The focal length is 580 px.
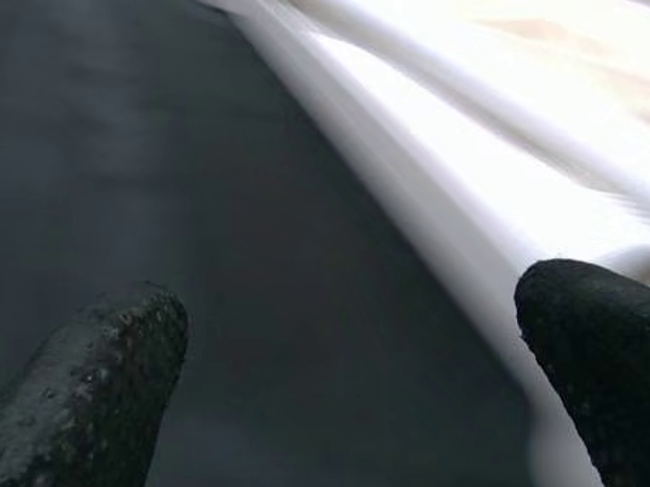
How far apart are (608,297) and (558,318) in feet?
0.04

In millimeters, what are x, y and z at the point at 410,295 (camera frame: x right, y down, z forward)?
(35, 22, 236)

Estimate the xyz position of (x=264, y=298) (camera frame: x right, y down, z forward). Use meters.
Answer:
(-0.024, 0.023, 0.234)

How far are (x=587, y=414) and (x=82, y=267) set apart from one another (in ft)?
0.73

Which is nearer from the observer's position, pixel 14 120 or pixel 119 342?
pixel 119 342

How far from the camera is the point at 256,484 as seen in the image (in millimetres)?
171

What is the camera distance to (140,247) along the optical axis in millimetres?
262

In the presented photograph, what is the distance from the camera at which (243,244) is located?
263 millimetres

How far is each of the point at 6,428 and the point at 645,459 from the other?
0.07m

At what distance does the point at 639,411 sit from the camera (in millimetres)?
70

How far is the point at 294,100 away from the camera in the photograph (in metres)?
0.38

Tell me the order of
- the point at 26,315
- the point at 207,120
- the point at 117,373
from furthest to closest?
the point at 207,120
the point at 26,315
the point at 117,373

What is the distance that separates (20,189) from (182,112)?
0.374ft

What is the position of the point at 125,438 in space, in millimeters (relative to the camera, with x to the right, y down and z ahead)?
(-25, 25, 72)

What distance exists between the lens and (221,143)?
1.117ft

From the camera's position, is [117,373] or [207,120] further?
[207,120]

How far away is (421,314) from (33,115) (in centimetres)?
29.8

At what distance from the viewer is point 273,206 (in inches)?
11.37

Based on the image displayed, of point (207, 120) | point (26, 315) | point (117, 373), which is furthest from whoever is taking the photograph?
point (207, 120)

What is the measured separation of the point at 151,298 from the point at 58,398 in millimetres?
29

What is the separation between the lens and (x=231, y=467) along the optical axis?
0.572 feet

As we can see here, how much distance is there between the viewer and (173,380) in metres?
0.10

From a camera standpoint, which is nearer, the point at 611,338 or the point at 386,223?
the point at 611,338
